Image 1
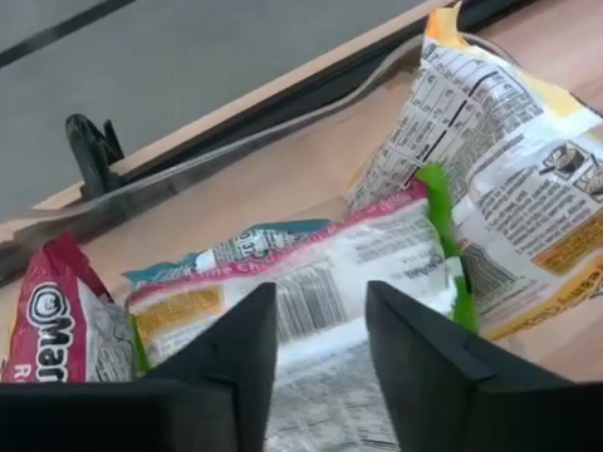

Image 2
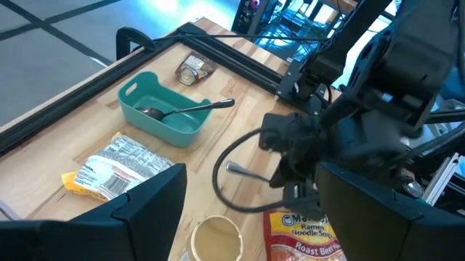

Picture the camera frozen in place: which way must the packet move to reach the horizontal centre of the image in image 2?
right
